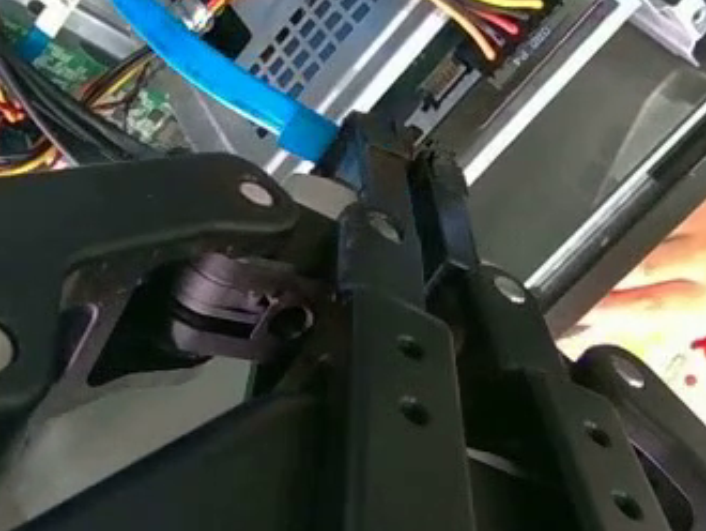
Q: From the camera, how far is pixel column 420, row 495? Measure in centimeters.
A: 7.4
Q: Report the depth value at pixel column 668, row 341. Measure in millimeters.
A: 729
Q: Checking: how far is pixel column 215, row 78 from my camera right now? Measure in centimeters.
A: 16.6
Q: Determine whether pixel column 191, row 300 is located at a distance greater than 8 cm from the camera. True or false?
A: true
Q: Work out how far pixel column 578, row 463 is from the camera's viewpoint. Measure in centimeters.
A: 8.7
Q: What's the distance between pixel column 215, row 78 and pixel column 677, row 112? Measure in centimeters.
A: 13.5
